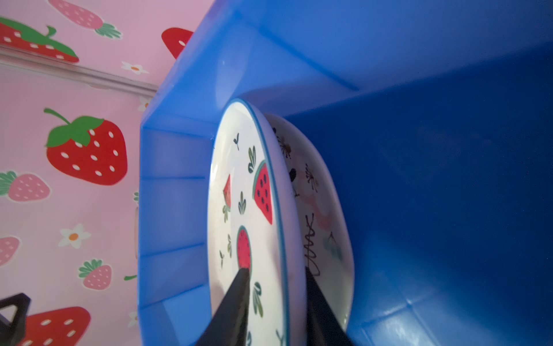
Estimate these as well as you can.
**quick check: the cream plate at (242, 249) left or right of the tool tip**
My answer: left.

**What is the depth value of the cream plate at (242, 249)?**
Its depth is about 133 millimetres.

